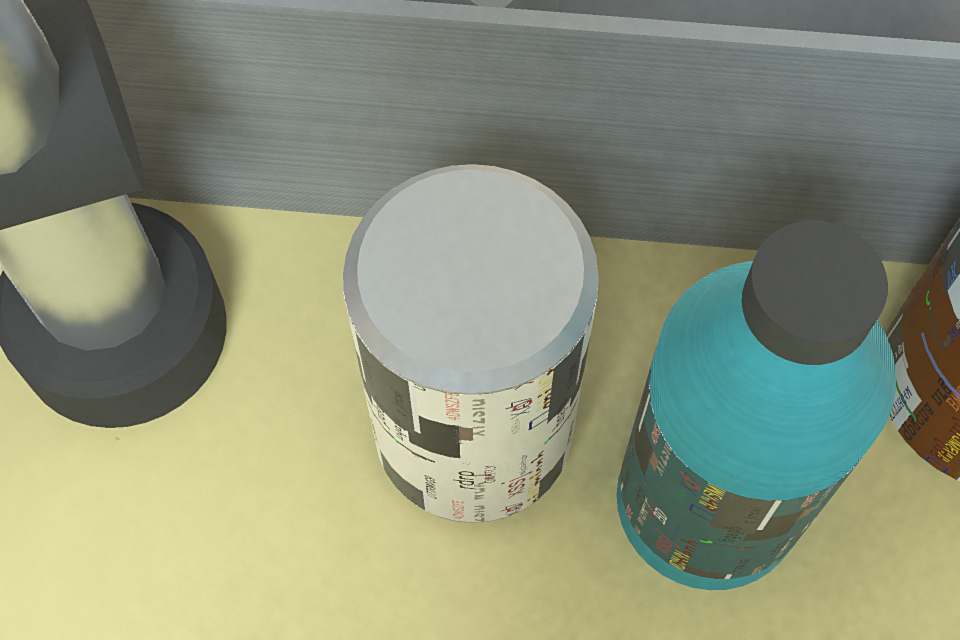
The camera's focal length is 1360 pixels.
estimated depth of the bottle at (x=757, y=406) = 32.1 centimetres
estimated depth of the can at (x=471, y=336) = 33.9 centimetres
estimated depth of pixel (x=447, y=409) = 34.9 centimetres
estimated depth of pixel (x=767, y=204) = 45.7 centimetres
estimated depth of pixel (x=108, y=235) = 38.6 centimetres
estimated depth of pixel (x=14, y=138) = 31.4 centimetres
